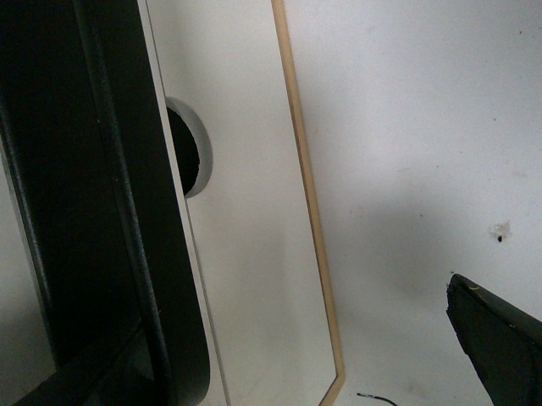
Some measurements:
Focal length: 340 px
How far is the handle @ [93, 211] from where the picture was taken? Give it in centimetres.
I'd estimate 8.0 cm.
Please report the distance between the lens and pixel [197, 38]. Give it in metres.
Roughly 0.143 m from the viewpoint.
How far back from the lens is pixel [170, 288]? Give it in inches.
Approximately 3.2 in.
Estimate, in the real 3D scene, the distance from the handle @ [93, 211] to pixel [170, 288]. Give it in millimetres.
I'd say 26 mm.
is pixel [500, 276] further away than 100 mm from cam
Yes.
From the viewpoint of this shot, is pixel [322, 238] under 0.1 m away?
No.
